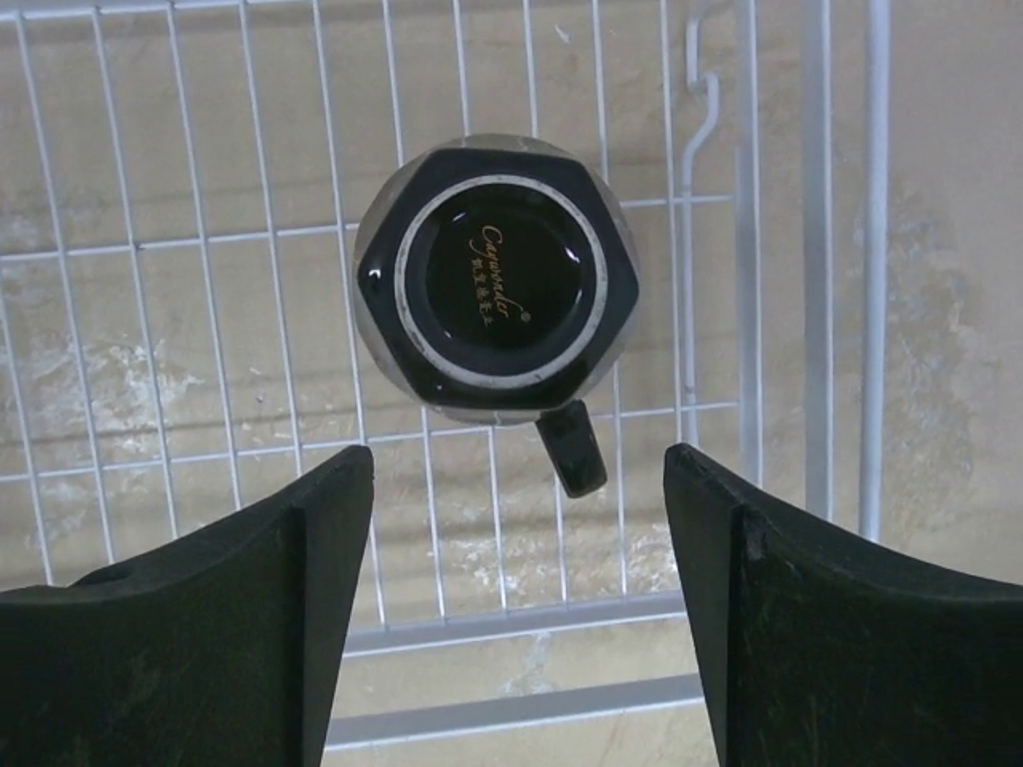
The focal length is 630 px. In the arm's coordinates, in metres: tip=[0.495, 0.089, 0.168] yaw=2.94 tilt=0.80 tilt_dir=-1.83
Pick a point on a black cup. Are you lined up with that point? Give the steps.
Black cup: pixel (496, 275)
Where the gripper would land if lowered straight down: (502, 396)
Error right in the image ≈ -0.004 m
Error up in the image ≈ 0.042 m
Image right, in the arm's axes = (cos(yaw), sin(yaw)) = (cos(2.94), sin(2.94)) = (-0.980, 0.200)
Image up, in the arm's axes = (-sin(yaw), cos(yaw)) = (-0.200, -0.980)
Move = error right × image right + error up × image up = -0.004 × (-0.980, 0.200) + 0.042 × (-0.200, -0.980) = (-0.004, -0.042) m
Goal = tip + move = (0.495, 0.089) + (-0.004, -0.042) = (0.491, 0.047) m
Distance to move = √((-0.004)² + (-0.042)²) = 0.042 m
Lined up (within 0.02 m)? 0.042 ≥ 0.02, so no
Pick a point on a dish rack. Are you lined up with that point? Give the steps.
Dish rack: pixel (816, 320)
Where the gripper would land if lowered straight down: (502, 396)
Error right in the image ≈ 0.098 m
Error up in the image ≈ 0.033 m
Image right, in the arm's axes = (cos(yaw), sin(yaw)) = (cos(2.94), sin(2.94)) = (-0.980, 0.200)
Image up, in the arm's axes = (-sin(yaw), cos(yaw)) = (-0.200, -0.980)
Move = error right × image right + error up × image up = 0.098 × (-0.980, 0.200) + 0.033 × (-0.200, -0.980) = (-0.103, -0.013) m
Goal = tip + move = (0.495, 0.089) + (-0.103, -0.013) = (0.392, 0.076) m
Distance to move = √((-0.103)² + (-0.013)²) = 0.104 m
Lined up (within 0.02 m)? 0.104 ≥ 0.02, so no
